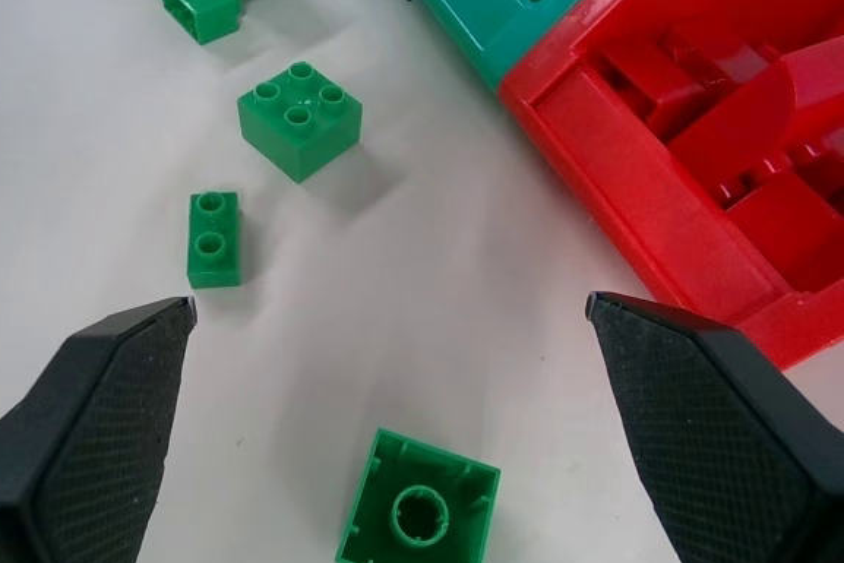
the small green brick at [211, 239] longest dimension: 3.2 cm
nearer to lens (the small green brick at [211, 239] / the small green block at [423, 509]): the small green block
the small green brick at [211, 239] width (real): 1.5 cm
